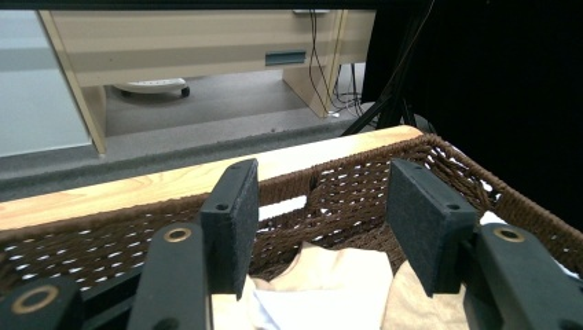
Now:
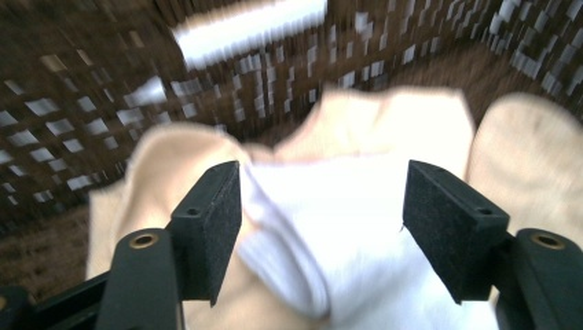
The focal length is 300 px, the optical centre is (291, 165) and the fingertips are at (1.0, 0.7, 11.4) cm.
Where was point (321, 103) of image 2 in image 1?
[300, 251]
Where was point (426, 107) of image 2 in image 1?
[364, 261]
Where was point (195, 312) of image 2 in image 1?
out of view
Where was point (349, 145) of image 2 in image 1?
[317, 281]
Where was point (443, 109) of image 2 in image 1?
[374, 261]
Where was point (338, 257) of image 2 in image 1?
out of view
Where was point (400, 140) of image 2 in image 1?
[348, 281]
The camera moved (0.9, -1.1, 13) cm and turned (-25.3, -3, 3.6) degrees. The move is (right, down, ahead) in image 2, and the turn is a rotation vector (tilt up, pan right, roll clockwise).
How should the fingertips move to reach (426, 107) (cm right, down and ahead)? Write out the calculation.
Match in image 1: (364, 261)
Lens distortion: small
Corrected for the turn = (364, 261) rotated by (25.3, 3, -3.6) degrees = (380, 120)
Disparity in x = 380 − 426 = -46 px
Pixels from centre = 380 − 291 = 89 px
Depth = (focal length × move right − pixels from centre × move ahead) / disparity = (300 × 0.9 − 89 × 13) / (-46) = (270 − 1157) / (-46) = -887 / (-46) = 19.3 cm
Right of the camera = (x − centre x) × depth / focal length = (426 − 291) × 19.3 / 300 = 8.7 cm
Down from the camera = (y − centre y) × depth / focal length = (107 − 165) × 19.3 / 300 = -3.7 cm
From the fingertips = (right, down, depth) − fingertips = (8.7, -3.7, 19.3) − (1.0, 0.7, 11.4) = (7.7, -4.4, 7.9) cm
If I closed now, would that point be between the fingertips? no
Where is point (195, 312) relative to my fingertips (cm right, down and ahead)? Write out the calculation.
Match in image 1: out of view, so can't triangulate
Depth by eye ≈ 13.5 cm
Right of the camera = (x − centre x) × depth / focal length = (195 − 291) × 13.5 / 300 = -4.3 cm
Down from the camera = (y − centre y) × depth / focal length = (312 − 165) × 13.5 / 300 = 6.6 cm
From the fingertips = (right, down, depth) − fingertips = (-4.3, 6.6, 13.5) − (1.0, 0.7, 11.4) = (-5.3, 5.9, 2.1) cm
If I closed now, would that point be between the fingertips? no
